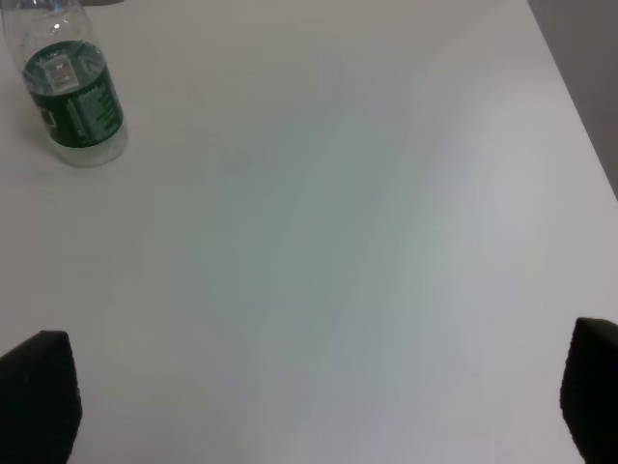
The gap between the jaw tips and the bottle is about 0.32 m.
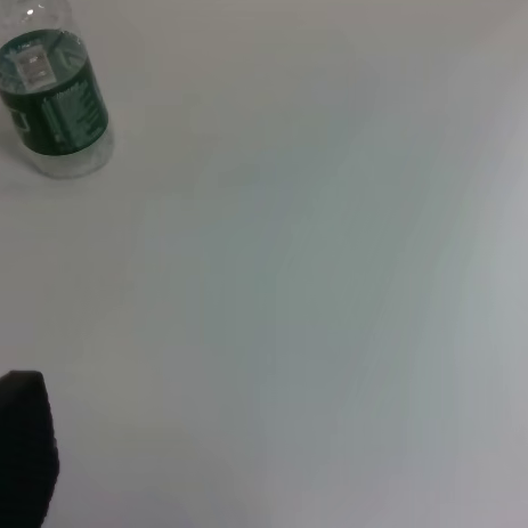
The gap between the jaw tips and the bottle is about 0.32 m.
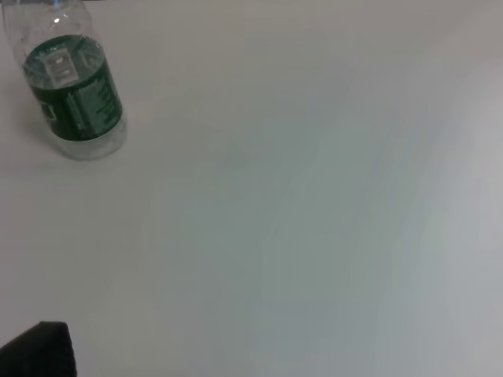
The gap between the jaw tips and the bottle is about 0.32 m.
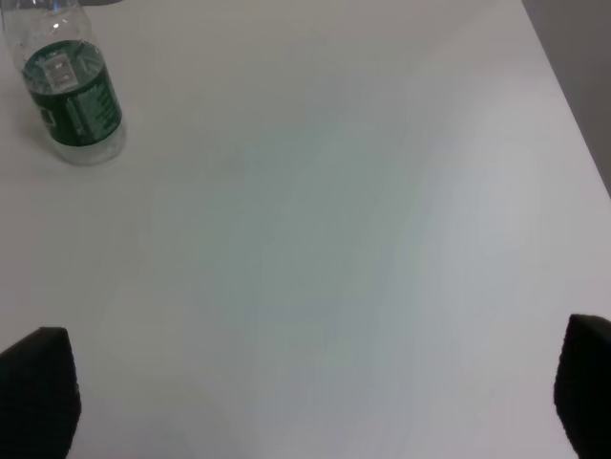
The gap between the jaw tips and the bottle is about 0.32 m.
